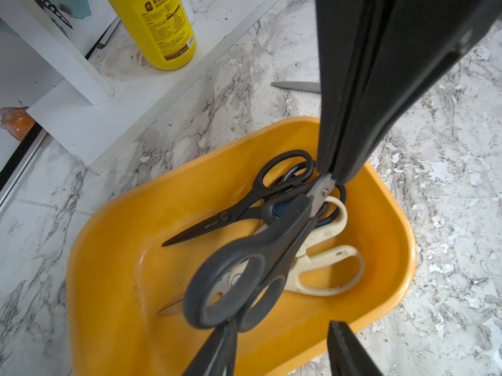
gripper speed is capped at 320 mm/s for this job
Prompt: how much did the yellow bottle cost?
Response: i can't tell its price from a photo.

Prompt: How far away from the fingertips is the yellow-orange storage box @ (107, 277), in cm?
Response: 17.4 centimeters

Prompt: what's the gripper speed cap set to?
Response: 320 mm/s

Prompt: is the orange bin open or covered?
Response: open, no lid on it

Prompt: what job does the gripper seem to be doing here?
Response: moving scissors into or out of a bin

